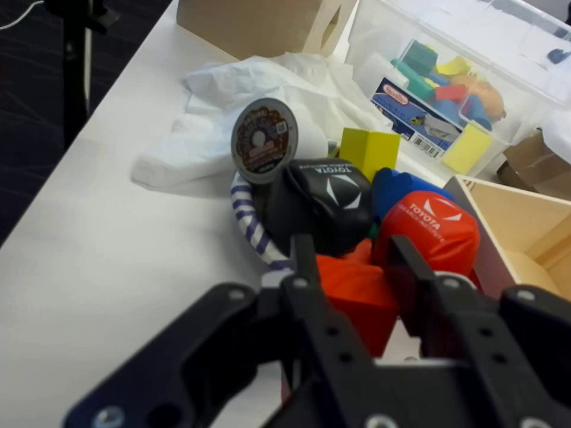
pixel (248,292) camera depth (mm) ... 121
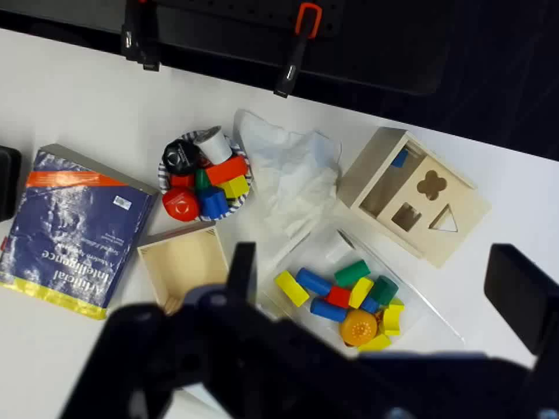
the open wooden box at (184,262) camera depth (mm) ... 751
